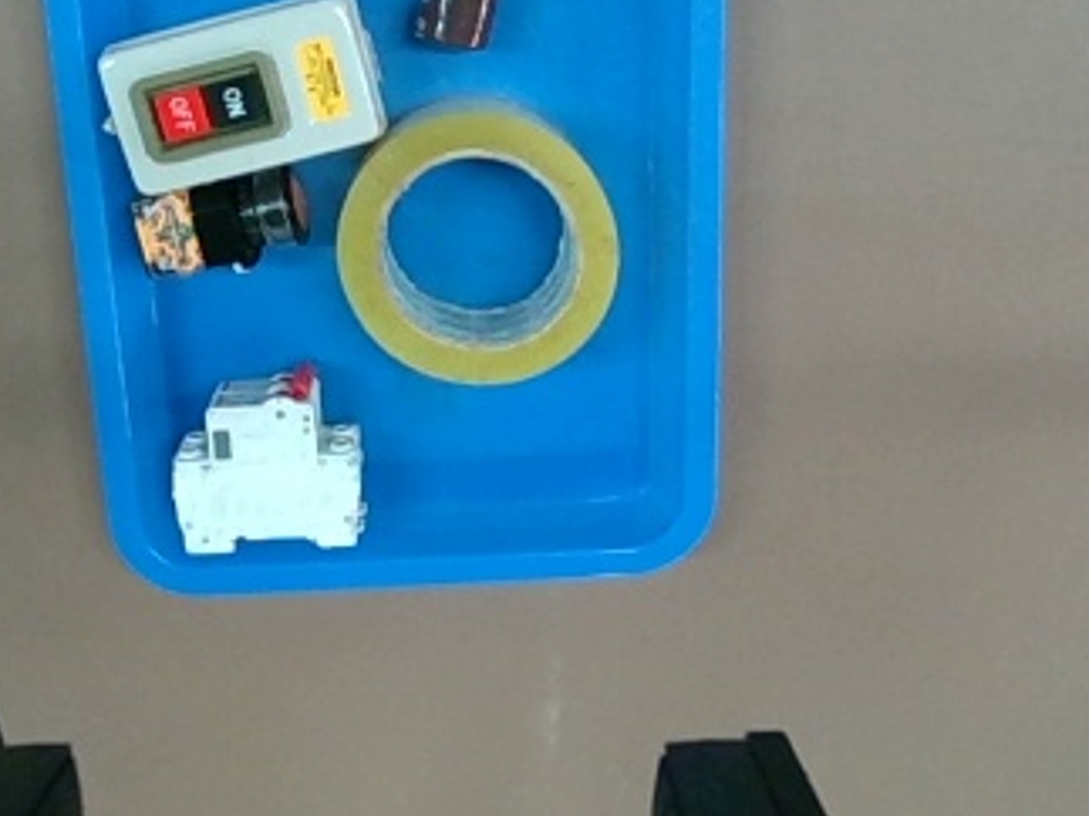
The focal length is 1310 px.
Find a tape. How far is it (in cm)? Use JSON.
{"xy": [365, 251], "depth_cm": 51.5}
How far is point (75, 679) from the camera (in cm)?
62.0
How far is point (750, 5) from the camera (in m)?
0.537
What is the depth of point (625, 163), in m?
0.555
